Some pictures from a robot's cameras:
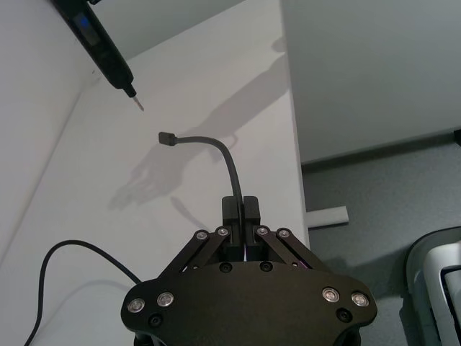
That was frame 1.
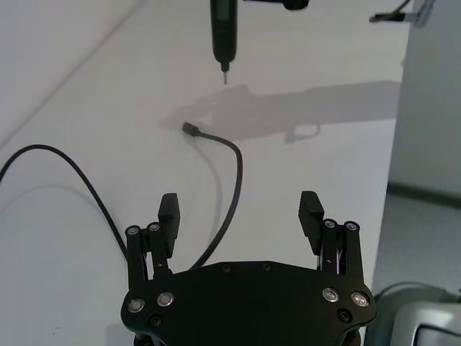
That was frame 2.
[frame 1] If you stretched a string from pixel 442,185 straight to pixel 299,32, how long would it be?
I'd say 80.3 cm.
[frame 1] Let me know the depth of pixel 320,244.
Looks like 112.7 cm.
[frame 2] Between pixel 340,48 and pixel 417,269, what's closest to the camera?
Pretty sure it's pixel 340,48.
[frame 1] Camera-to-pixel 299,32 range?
82.8 cm, roughly.
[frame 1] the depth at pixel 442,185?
Roughly 107.4 cm from the viewpoint.
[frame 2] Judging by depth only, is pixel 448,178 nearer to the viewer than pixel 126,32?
no
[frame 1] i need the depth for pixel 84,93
That's 82.0 cm.
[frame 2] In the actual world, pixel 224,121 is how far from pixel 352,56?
I'd say 21.8 cm.
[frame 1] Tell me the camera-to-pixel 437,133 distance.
Approximately 113.5 cm.
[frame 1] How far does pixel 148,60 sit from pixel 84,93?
About 24.4 cm.
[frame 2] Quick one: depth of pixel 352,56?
Approximately 42.0 cm.
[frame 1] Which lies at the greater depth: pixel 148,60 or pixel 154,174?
It's pixel 148,60.
